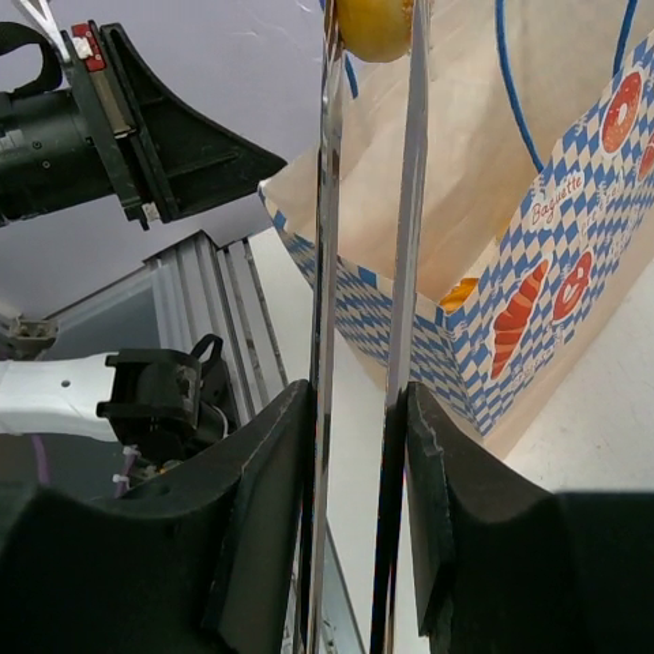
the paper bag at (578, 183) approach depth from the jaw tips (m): 0.176
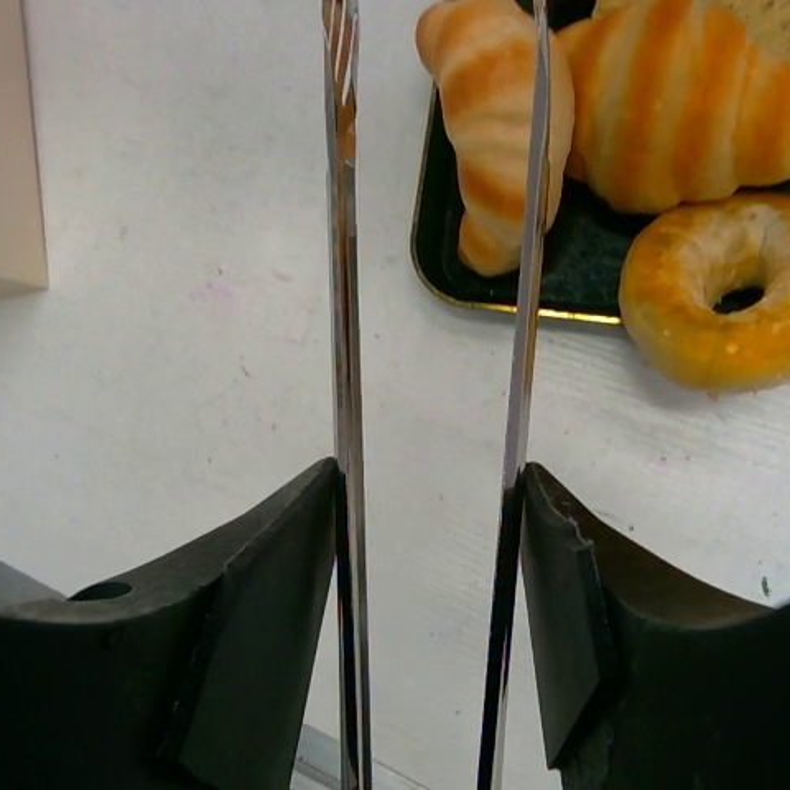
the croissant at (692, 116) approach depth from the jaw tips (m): 0.144
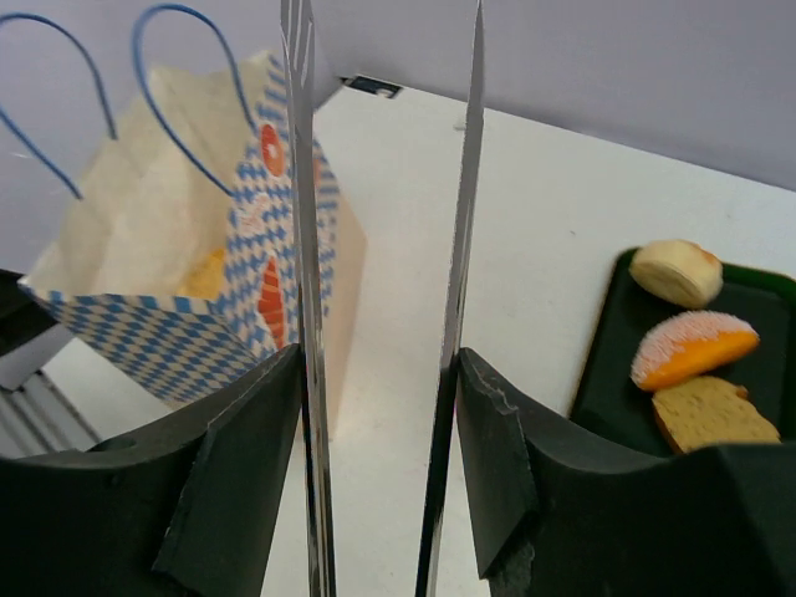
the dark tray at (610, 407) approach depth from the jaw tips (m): 0.140
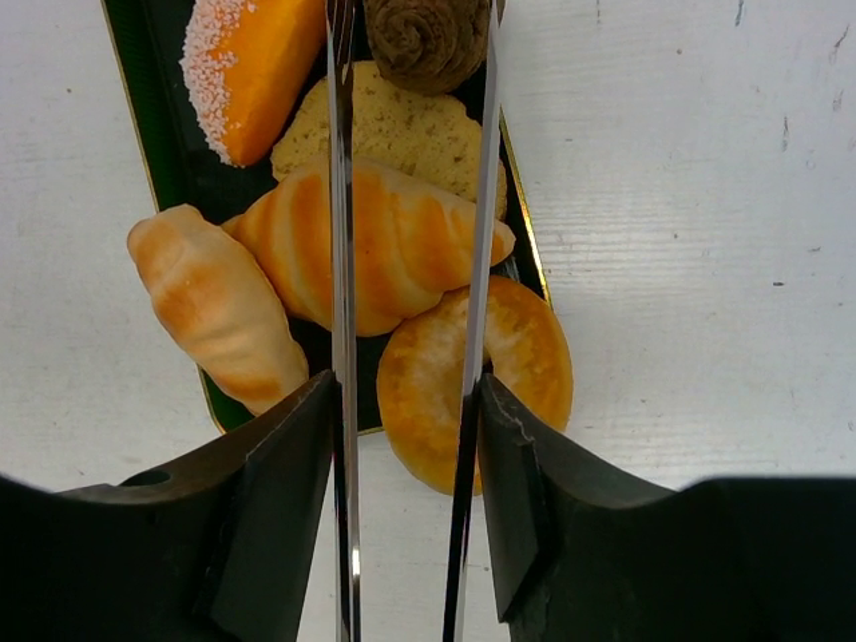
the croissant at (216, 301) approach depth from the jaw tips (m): 0.057
